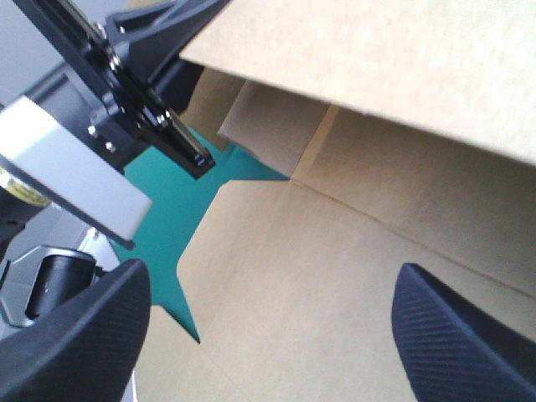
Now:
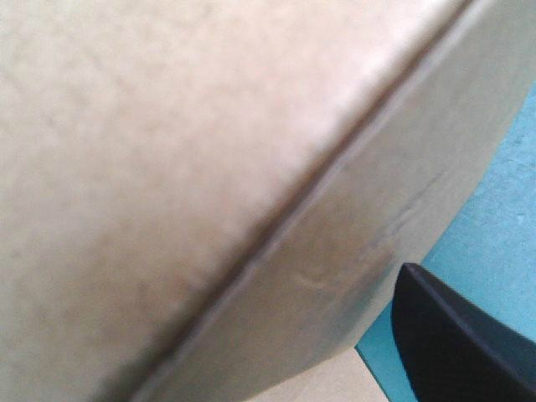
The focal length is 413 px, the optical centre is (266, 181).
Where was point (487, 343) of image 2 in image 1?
on the gripper
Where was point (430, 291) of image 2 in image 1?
on the gripper
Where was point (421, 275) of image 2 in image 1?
on the gripper
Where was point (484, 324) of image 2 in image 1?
on the gripper
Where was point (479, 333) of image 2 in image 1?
on the gripper
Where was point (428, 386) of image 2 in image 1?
on the gripper
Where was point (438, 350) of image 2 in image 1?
on the gripper
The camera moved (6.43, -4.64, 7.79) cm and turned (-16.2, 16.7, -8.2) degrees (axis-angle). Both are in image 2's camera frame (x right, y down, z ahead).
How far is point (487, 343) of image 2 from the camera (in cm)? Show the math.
Same point in image 1: it moves with the camera, so can't triangulate
Estimated depth ≈ 7.9 cm
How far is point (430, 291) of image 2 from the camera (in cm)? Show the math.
Same point in image 1: it moves with the camera, so can't triangulate
Estimated depth ≈ 10.0 cm
